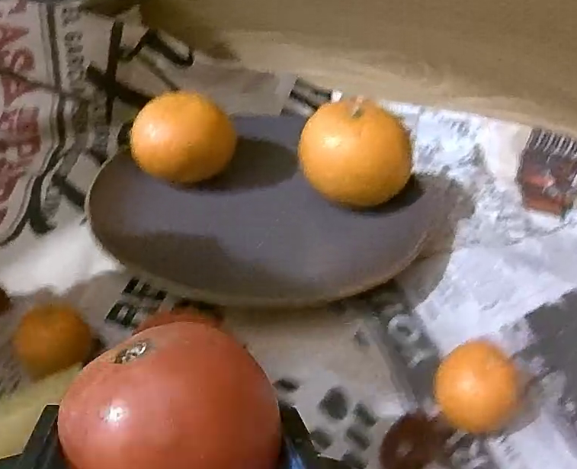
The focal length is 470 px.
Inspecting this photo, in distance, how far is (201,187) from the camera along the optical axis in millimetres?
288

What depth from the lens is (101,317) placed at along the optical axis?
0.210m

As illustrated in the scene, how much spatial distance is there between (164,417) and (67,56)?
0.309 m

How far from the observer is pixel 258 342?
202 mm

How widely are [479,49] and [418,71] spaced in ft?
0.182

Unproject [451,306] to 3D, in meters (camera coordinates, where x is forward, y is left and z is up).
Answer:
(0.227, -0.084, -0.033)

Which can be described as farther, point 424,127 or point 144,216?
point 424,127

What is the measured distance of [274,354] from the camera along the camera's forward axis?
0.648 ft

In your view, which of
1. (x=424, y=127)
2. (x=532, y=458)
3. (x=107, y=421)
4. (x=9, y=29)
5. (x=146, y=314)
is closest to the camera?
(x=107, y=421)

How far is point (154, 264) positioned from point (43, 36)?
0.688 feet

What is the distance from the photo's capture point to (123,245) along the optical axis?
0.222m

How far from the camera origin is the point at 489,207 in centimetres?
31.0

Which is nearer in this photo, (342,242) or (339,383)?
(339,383)

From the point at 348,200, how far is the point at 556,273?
13.6cm

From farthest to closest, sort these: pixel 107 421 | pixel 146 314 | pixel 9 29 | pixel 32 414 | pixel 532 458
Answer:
pixel 9 29 > pixel 146 314 > pixel 532 458 > pixel 32 414 > pixel 107 421

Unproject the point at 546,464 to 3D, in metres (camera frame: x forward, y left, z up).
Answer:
(0.159, -0.115, -0.087)

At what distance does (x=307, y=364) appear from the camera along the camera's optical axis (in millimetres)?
194

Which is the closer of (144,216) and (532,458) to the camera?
(532,458)

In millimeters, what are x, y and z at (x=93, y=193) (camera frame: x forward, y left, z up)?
(252, 109, 25)

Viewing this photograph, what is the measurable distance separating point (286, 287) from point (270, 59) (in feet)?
0.808

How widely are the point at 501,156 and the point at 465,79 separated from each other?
2.58 inches

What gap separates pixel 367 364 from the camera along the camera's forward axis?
0.641 ft

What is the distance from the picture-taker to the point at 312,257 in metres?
0.241
